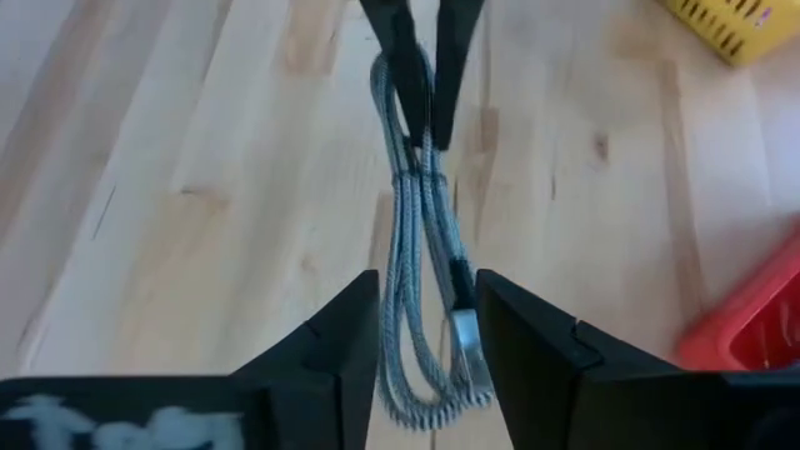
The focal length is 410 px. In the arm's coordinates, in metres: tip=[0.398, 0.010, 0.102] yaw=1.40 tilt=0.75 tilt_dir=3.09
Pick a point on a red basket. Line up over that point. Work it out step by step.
Red basket: at (748, 314)
Spot straight below the gripper: (440, 337)
Offset right in the picture ~ 0.112 m
Offset up in the picture ~ 0.001 m
Picture right, in the arm's axes = (cos(yaw), sin(yaw)) = (cos(1.40), sin(1.40)) = (0.170, 0.985)
Picture up, in the arm's axes = (-sin(yaw), cos(yaw)) = (-0.985, 0.170)
Move = offset right * picture right + offset up * picture up = 0.112 * (0.170, 0.985) + 0.001 * (-0.985, 0.170) = (0.018, 0.110) m
New position = tip + move = (0.398, 0.010) + (0.018, 0.110) = (0.416, 0.120) m
Length of the move = sqrt(0.018**2 + 0.110**2) = 0.111 m
Lined up before moving (within 0.02 m)? 0.111 >= 0.02, so no
